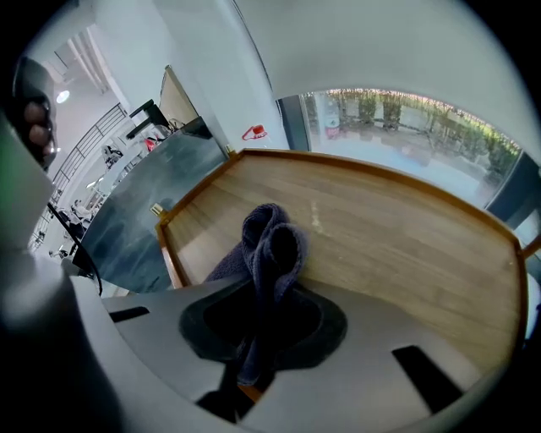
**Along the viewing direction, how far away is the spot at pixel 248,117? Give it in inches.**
13.1 in

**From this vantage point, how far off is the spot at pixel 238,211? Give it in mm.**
195 mm

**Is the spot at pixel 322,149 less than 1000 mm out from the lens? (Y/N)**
Y

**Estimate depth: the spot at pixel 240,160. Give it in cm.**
30.7 cm

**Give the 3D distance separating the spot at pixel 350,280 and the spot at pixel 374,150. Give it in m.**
0.619 m

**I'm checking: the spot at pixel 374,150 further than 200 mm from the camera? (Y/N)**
Y

